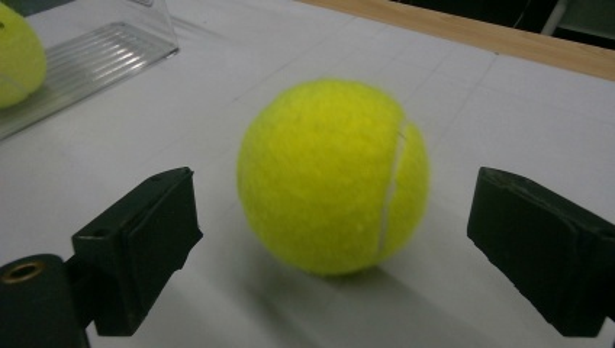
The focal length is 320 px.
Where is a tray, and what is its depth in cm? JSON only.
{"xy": [102, 55], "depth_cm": 24.3}
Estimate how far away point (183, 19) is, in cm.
28.7
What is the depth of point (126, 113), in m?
0.196
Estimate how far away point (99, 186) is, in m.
0.157
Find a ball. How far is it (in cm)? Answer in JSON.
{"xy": [334, 177], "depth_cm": 8.3}
